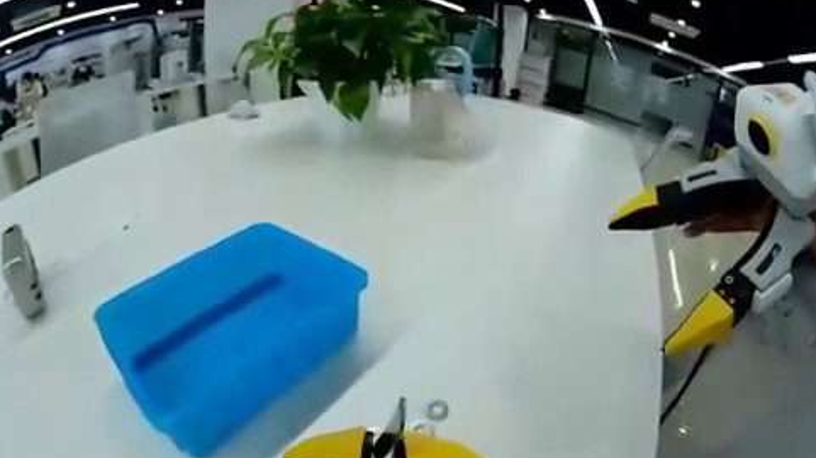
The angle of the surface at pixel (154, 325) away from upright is 9 deg.
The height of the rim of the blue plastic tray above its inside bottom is 0.051 m.
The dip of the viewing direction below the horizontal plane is 29 deg.
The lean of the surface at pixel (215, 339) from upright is 88 deg.
